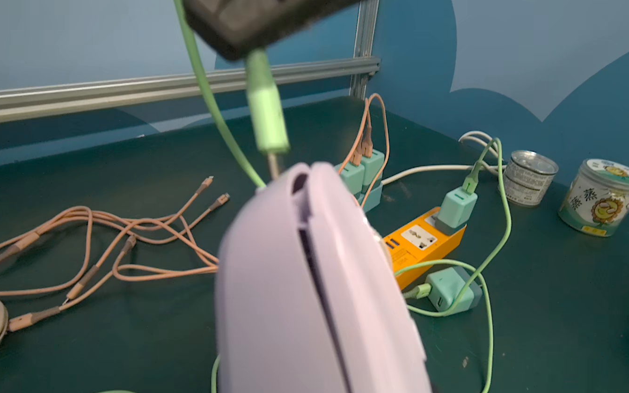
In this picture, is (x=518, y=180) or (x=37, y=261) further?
(x=518, y=180)

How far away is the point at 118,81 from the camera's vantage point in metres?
0.514

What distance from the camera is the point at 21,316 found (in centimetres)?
28.0

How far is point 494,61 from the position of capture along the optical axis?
61.3 centimetres

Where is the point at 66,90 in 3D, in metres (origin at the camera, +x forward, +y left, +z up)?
(0.469, 0.328, 0.131)

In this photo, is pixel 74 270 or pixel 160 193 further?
pixel 160 193

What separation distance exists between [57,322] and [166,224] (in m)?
0.122

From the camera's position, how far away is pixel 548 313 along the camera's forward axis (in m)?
0.307

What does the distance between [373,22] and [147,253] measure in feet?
2.263

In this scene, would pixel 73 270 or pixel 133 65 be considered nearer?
pixel 73 270

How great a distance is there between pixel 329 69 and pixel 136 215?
481 millimetres

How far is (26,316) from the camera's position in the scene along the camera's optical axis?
0.900ft

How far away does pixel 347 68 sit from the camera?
2.397ft

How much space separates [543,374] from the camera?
0.834 feet

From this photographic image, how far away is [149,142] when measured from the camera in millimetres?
524

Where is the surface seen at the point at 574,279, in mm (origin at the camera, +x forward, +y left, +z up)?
(348, -320, -96)

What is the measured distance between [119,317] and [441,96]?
0.702 metres

